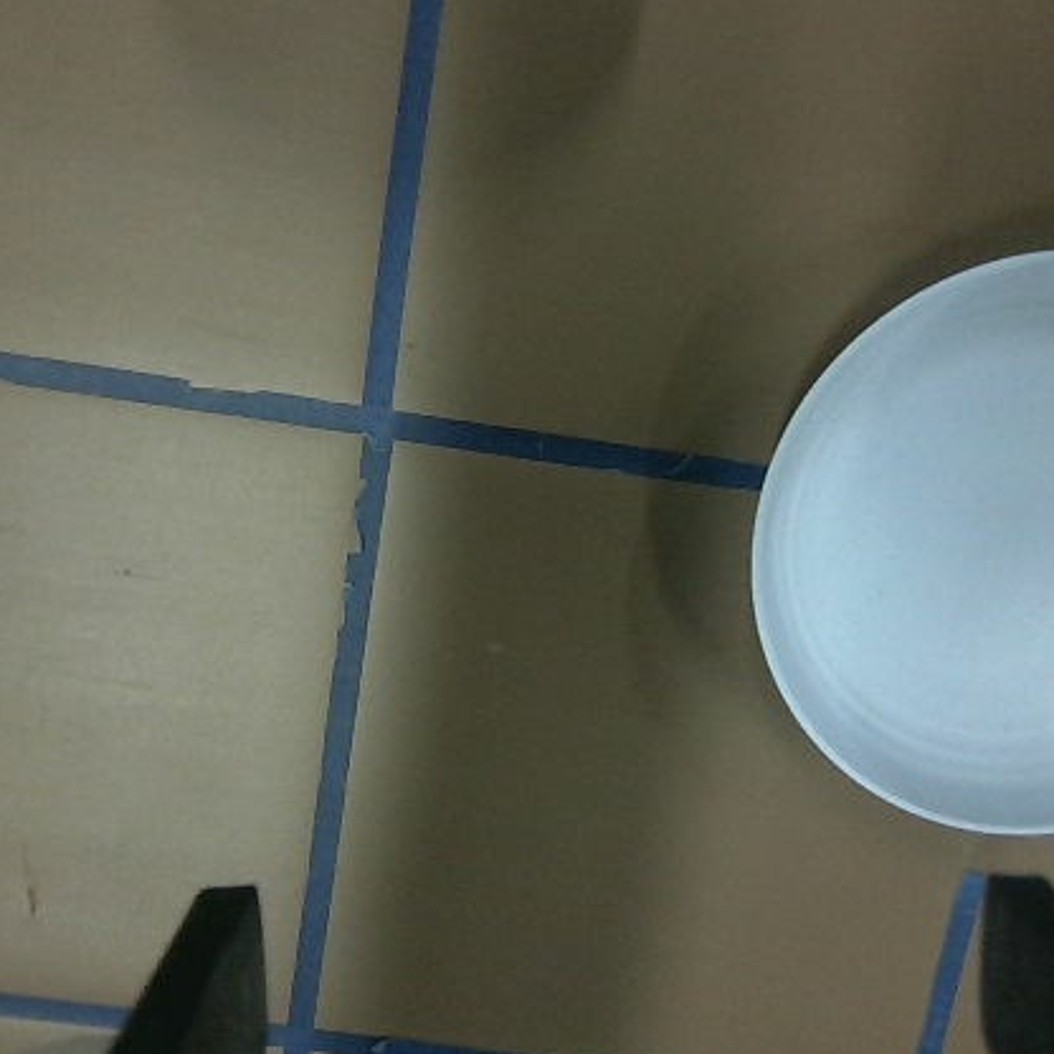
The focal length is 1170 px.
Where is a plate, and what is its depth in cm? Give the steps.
Position in the image: (1037, 540)
Endpoints: (1038, 252), (1038, 834)
Span in pixels = 834 - 252 = 582 px
Actual span: about 20.1 cm
Depth = focal length * actual span / span in pixels = 1170 * 20.1 / 582 = 40.4 cm
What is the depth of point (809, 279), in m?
0.394
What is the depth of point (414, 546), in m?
0.408
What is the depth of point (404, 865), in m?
0.433
